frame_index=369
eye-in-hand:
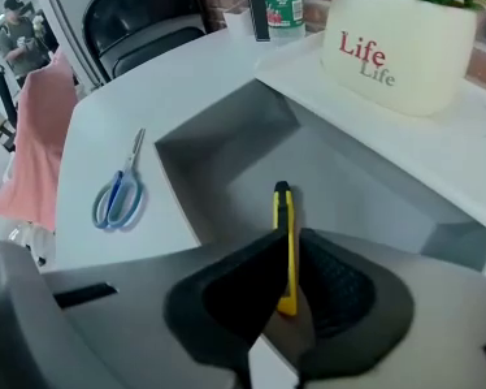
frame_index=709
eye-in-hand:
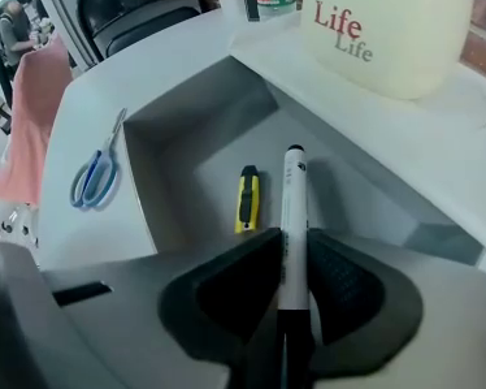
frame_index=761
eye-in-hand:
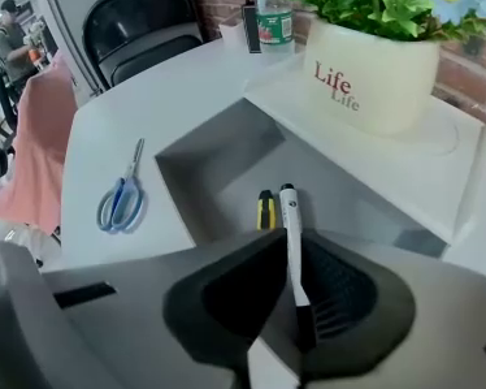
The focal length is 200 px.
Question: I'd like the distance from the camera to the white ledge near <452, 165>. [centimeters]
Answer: 9.8

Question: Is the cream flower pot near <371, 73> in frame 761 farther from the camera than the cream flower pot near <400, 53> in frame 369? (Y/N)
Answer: Y

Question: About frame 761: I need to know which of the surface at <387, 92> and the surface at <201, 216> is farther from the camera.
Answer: surface at <201, 216>

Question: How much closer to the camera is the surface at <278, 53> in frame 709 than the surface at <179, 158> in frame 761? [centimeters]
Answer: 9.1

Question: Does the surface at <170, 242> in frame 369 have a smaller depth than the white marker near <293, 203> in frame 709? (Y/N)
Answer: N

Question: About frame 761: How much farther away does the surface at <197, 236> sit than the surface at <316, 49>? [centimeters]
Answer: 4.7

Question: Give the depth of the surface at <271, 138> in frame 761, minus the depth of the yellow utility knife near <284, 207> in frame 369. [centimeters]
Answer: 7.7

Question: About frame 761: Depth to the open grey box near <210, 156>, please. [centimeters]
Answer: 24.1

